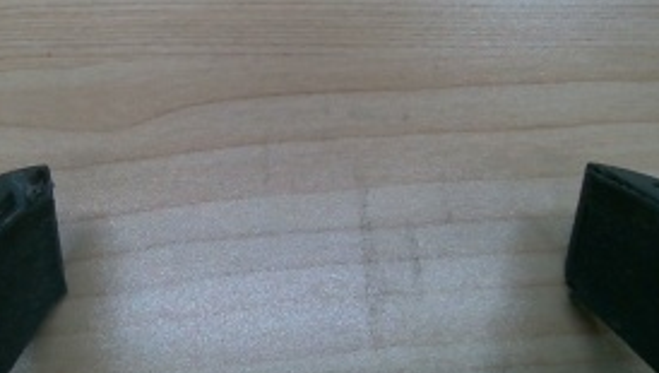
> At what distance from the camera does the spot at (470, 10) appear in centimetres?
13.6 centimeters
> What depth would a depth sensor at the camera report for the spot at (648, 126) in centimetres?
12.7 centimeters
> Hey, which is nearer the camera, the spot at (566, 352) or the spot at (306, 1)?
the spot at (566, 352)
